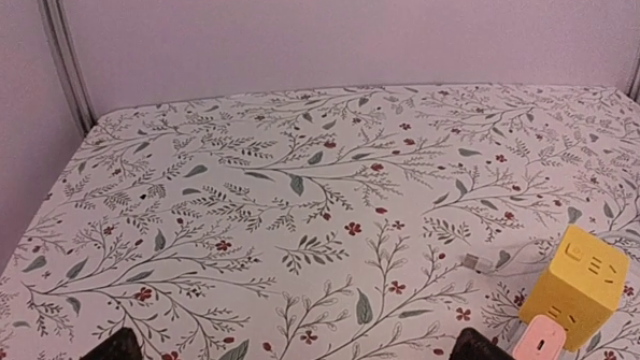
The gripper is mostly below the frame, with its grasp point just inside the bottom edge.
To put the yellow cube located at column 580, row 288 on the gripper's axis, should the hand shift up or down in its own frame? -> Go down.
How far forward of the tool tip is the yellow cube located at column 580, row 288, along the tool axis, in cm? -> 6.7 cm along the approach axis.
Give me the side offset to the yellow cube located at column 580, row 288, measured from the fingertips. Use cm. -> Close to 18.1 cm to the right.
